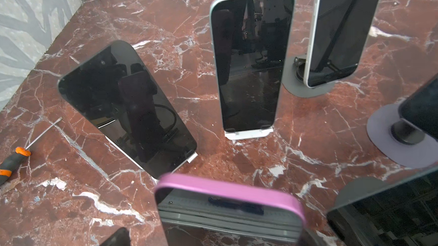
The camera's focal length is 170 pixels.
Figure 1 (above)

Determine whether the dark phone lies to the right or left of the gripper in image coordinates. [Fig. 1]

left

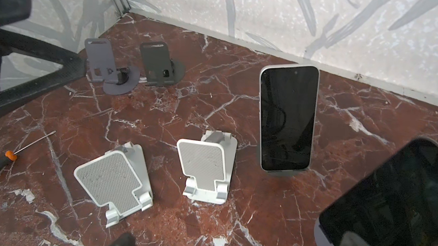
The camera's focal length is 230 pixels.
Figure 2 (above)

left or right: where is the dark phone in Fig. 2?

right

